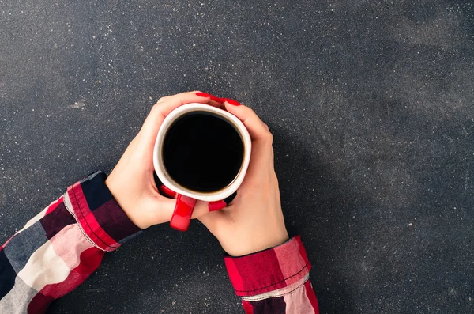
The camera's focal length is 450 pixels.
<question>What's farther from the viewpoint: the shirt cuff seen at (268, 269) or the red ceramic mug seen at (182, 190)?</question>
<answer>the shirt cuff</answer>
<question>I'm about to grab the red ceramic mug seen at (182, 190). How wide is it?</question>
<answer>roughly 8.2 centimeters</answer>
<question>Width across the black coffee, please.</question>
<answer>roughly 7.7 centimeters</answer>
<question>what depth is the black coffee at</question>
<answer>roughly 43.4 centimeters</answer>
